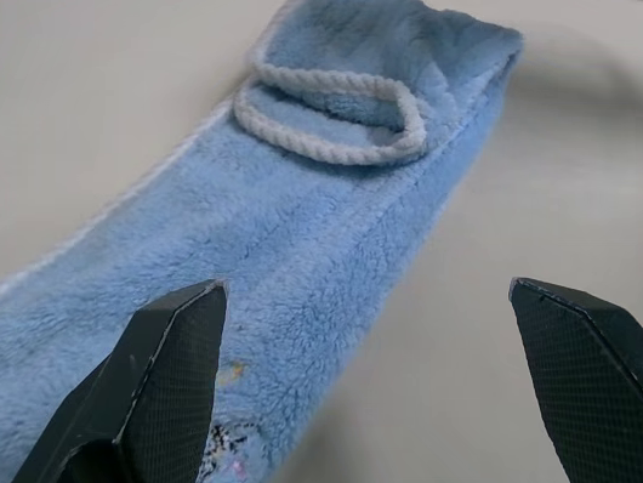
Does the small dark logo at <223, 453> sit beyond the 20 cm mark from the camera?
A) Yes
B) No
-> B)
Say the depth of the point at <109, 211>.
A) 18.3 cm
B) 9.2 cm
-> A)
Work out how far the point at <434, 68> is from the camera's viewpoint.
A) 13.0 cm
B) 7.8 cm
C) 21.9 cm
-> C)
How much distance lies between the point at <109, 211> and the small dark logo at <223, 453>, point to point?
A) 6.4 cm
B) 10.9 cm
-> B)
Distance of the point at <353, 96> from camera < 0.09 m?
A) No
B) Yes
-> A)
